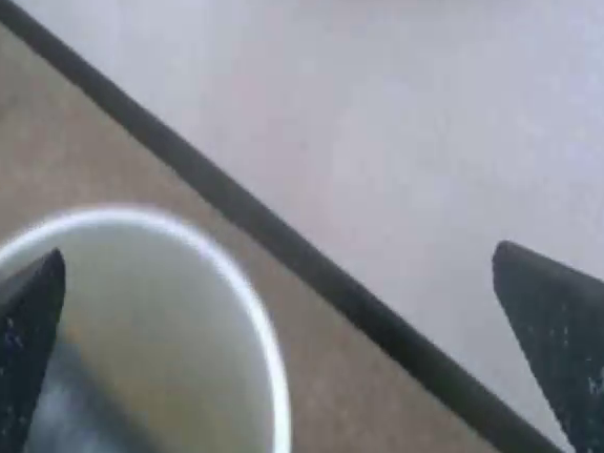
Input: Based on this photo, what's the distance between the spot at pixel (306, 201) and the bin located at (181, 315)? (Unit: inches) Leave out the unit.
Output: 10.2
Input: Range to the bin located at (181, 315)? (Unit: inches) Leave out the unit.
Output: 16.1
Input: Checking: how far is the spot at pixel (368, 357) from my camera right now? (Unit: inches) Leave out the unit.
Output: 25.7
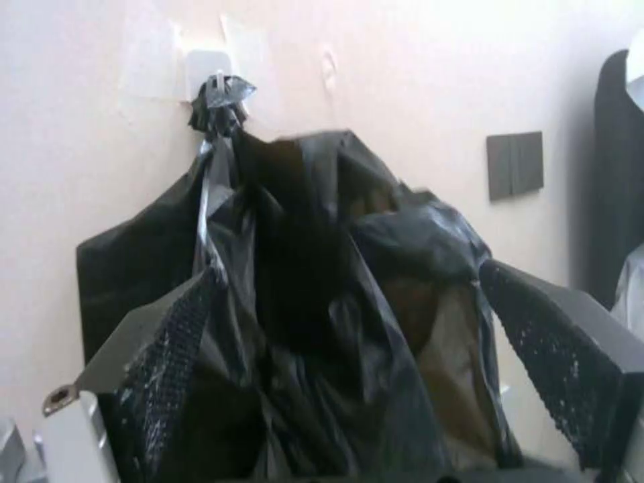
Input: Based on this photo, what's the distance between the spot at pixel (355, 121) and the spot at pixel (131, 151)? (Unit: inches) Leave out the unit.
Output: 10.6
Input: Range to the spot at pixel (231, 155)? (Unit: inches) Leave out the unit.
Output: 12.5
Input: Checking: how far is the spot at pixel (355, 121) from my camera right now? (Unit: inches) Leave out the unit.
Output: 17.4
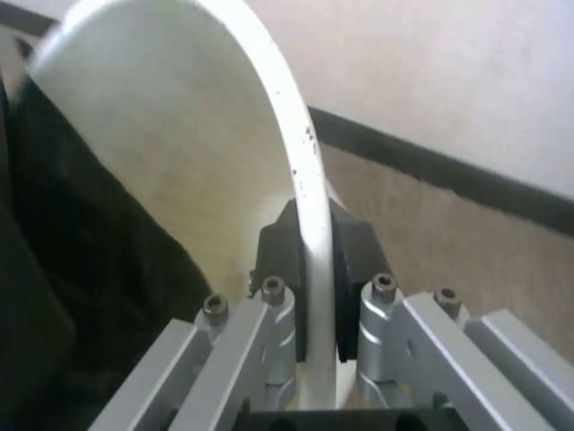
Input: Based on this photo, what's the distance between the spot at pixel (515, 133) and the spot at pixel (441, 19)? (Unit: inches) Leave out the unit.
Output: 6.0
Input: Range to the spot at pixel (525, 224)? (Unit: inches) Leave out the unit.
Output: 16.9
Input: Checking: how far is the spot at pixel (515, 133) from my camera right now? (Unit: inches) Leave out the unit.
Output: 13.5
